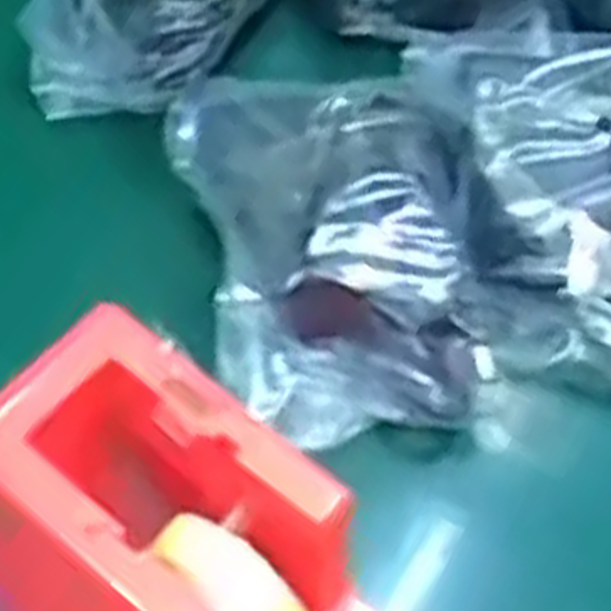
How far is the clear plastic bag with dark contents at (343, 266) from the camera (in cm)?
37.2
